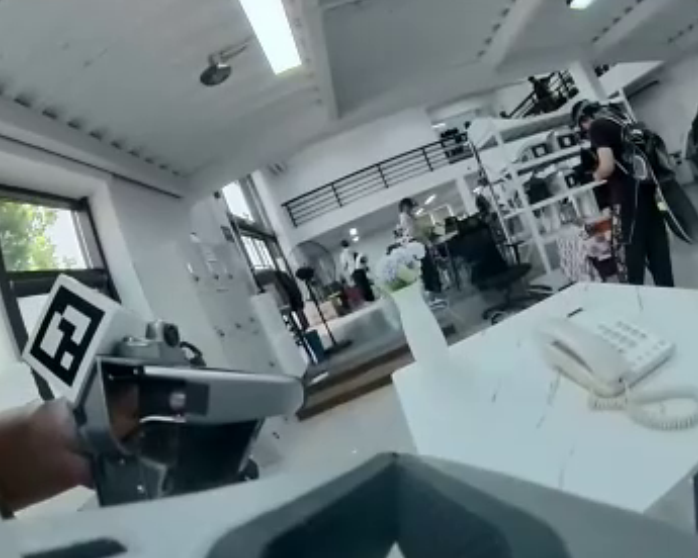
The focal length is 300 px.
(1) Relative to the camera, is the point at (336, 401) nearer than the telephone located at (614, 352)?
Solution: No
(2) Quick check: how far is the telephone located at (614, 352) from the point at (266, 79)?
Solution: Approx. 292 centimeters
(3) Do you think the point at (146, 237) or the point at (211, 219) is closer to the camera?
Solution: The point at (146, 237)
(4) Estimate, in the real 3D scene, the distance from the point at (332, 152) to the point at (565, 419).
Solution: Approx. 473 centimeters
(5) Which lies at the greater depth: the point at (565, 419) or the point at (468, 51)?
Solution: The point at (468, 51)
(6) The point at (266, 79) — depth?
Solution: Approx. 237 centimeters
